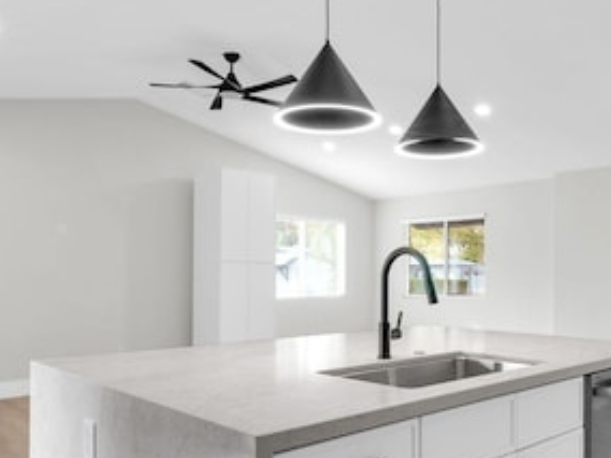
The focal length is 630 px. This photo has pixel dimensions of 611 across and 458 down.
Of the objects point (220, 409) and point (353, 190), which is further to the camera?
point (353, 190)

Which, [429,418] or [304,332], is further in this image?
[304,332]

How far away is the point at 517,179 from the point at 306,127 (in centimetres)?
558

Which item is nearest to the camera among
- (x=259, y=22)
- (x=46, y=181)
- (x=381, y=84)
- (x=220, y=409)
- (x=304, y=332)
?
(x=220, y=409)

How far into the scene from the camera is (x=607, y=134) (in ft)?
18.0

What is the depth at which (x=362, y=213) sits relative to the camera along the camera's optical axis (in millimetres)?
9278

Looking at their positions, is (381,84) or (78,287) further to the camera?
(78,287)

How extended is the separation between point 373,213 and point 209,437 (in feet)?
27.1

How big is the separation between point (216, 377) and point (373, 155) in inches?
232

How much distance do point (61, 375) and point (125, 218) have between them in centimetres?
512

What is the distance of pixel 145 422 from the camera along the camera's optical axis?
4.89 feet

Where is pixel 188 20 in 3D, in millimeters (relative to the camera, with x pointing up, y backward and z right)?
(1403, -4515, -769)

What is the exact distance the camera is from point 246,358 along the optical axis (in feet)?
7.14

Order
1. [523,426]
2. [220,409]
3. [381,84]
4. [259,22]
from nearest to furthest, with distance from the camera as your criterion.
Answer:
[220,409] < [523,426] < [259,22] < [381,84]

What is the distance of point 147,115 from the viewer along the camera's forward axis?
7121 millimetres

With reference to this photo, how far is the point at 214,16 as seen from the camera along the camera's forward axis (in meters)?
4.41

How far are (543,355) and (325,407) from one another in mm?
1136

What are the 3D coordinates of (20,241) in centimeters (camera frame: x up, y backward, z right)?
(-15, -632, -266)

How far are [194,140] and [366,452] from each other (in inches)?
254

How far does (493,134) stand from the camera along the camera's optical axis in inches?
239

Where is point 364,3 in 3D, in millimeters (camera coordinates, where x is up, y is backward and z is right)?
(1397, -4016, 389)

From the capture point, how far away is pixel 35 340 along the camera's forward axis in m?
6.29

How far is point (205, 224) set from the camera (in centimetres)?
703
